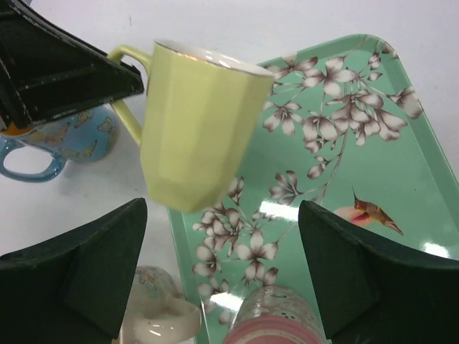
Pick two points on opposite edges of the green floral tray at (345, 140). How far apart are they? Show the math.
Physical span ~ 30.8 cm
Edges: (172, 226), (435, 138)
Span in the image = sqrt((435 - 172)**2 + (226 - 138)**2) = 277 px
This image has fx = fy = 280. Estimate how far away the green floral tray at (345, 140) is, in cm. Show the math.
Distance from the camera = focal length * physical span / span in the image = 280 * 30.8 / 277 = 31.1 cm
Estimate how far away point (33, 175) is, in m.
0.339
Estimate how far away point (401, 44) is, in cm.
34.4
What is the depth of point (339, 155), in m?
0.325
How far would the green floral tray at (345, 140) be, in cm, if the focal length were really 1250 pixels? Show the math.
Distance from the camera = focal length * physical span / span in the image = 1250 * 30.8 / 277 = 139.0 cm
